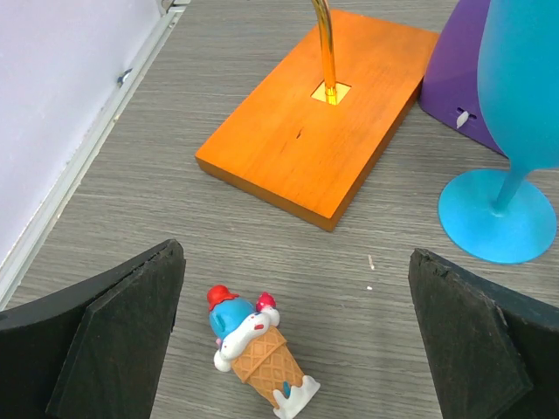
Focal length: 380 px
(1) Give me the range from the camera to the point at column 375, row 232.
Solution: 25.3 centimetres
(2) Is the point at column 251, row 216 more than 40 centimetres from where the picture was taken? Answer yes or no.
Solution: No
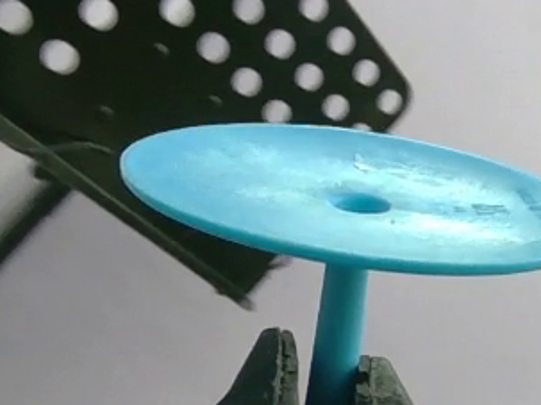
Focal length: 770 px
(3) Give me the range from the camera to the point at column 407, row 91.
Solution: 76.0 centimetres
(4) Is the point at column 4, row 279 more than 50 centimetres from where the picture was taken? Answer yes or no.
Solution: Yes
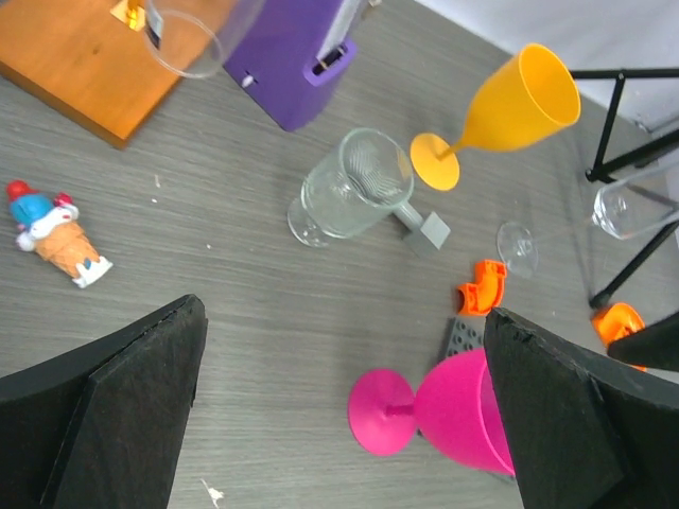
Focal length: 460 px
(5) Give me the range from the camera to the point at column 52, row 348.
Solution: 31.3 centimetres
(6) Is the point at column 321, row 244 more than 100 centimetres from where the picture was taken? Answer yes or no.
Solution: No
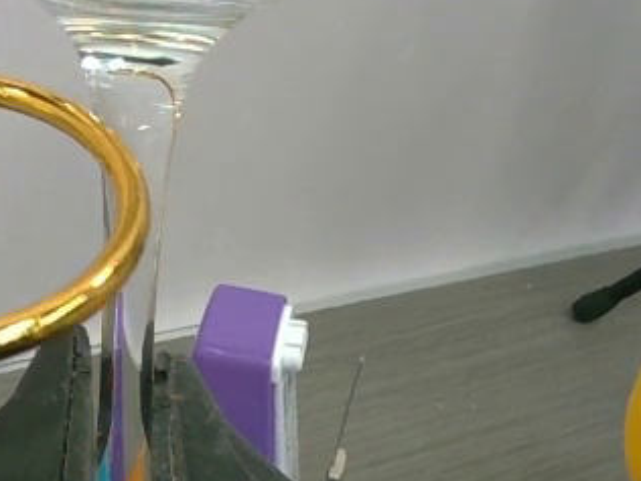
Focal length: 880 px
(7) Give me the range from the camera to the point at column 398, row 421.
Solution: 53.7 centimetres
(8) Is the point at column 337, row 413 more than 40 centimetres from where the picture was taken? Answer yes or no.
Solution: Yes
